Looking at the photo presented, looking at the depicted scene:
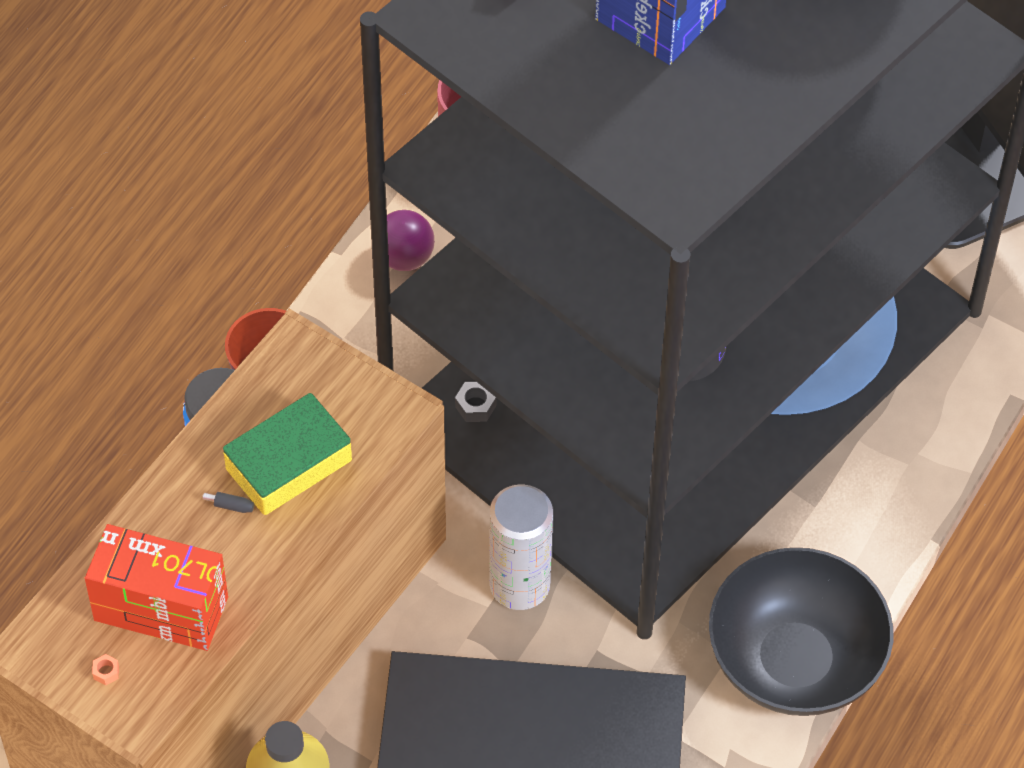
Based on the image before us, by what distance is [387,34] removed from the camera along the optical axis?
92.29 inches

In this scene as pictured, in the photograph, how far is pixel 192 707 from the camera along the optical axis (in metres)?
2.44

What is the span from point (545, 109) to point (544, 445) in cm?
57.4

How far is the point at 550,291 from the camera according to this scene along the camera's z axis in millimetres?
2450

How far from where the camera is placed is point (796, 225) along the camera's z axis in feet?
8.15

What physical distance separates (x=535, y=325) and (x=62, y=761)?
535 millimetres

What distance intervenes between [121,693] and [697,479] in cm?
50.2

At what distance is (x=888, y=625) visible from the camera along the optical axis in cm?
268.0

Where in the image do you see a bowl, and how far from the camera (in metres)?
(800, 631), 2.729 metres

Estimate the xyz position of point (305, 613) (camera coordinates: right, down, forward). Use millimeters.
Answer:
(-168, 186, 2559)

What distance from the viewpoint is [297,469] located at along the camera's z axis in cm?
251.6

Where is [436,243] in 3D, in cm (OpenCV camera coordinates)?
(-7.1, -13.1, 294.6)

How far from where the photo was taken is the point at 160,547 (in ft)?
7.99

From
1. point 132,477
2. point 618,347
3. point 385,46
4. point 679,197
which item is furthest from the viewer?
point 385,46

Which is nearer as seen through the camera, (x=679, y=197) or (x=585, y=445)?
(x=679, y=197)

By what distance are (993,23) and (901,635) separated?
1.17 metres

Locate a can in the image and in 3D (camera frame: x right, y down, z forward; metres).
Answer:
[520,546], at (0.007, 0.136, 2.641)

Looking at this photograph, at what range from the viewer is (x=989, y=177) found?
274.5cm

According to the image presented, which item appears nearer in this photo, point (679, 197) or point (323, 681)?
point (679, 197)
